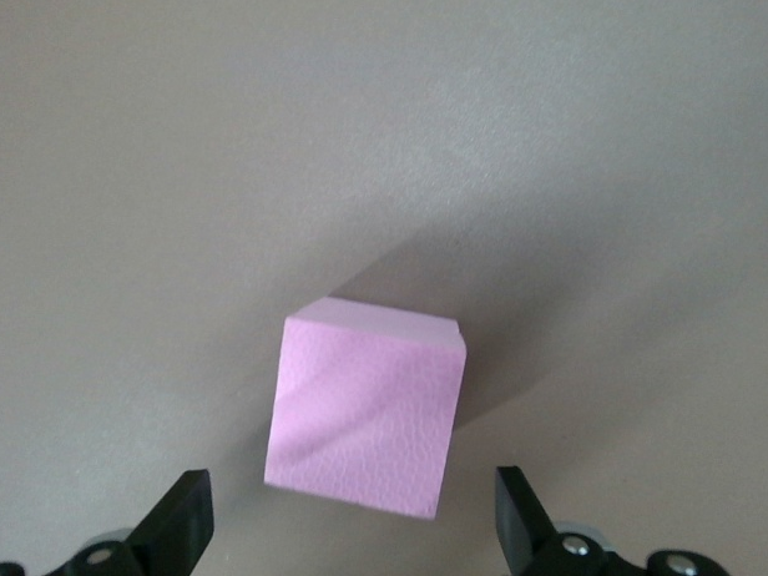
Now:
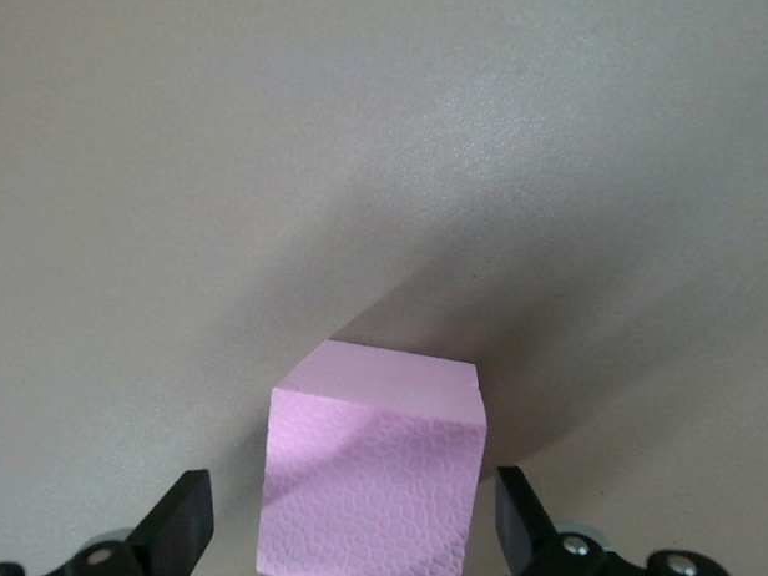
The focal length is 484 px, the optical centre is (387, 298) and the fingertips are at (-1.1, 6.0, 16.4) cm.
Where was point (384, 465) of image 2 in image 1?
[379, 385]
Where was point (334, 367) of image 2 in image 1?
[335, 311]
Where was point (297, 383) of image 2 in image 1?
[305, 317]
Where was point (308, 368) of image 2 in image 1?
[313, 310]
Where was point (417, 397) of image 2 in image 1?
[408, 331]
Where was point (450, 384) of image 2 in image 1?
[436, 328]
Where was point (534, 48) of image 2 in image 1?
[513, 47]
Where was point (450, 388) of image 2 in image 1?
[436, 330]
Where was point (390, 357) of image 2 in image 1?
[383, 310]
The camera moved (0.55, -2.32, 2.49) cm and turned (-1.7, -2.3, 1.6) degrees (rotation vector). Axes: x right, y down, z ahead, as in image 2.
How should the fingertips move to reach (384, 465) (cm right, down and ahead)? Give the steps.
In image 1: (379, 385)
Lens distortion: small
Without the rotation = (379, 385) rotated by (1.7, 2.3, -1.6) degrees = (401, 370)
Shift in y = 370 − 465 = -95 px
Pixels from centre = 370 − 298 = 72 px
Depth = (focal length × move down − pixels from centre × move ahead) / shift = (484 × (-2.32) − 72 × 2.49) / (-95) = (-1122.88 − 179.28) / (-95) = -1302.16 / (-95) = 13.7 cm
Right of the camera = (x − centre x) × depth / focal length = (384 − 387) × 13.7 / 484 = -0.1 cm
Down from the camera = (y − centre y) × depth / focal length = (465 − 298) × 13.7 / 484 = 4.7 cm
From the fingertips = (right, down, depth) − fingertips = (-0.1, 4.7, 13.7) − (-1.1, 6.0, 16.4) = (1.0, -1.3, -2.7) cm
If I closed now, would that point be between the fingertips? maybe
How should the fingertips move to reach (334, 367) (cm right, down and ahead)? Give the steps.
In image 1: (335, 311)
Lens distortion: small
Without the rotation = (335, 311) rotated by (1.7, 2.3, -1.6) degrees = (355, 298)
Shift in y = 298 − 367 = -69 px
Pixels from centre = 298 − 298 = 0 px
Depth = (focal length × move down − pixels from centre × move ahead) / shift = (484 × (-2.32) − 0 × 2.49) / (-69) = (-1122.88 − 0) / (-69) = -1122.88 / (-69) = 16.3 cm
Right of the camera = (x − centre x) × depth / focal length = (334 − 387) × 16.3 / 484 = -1.8 cm
Down from the camera = (y − centre y) × depth / focal length = (367 − 298) × 16.3 / 484 = 2.3 cm
From the fingertips = (right, down, depth) − fingertips = (-1.8, 2.3, 16.3) − (-1.1, 6.0, 16.4) = (-0.7, -3.7, -0.1) cm
If I closed now, would that point be between the fingertips? no
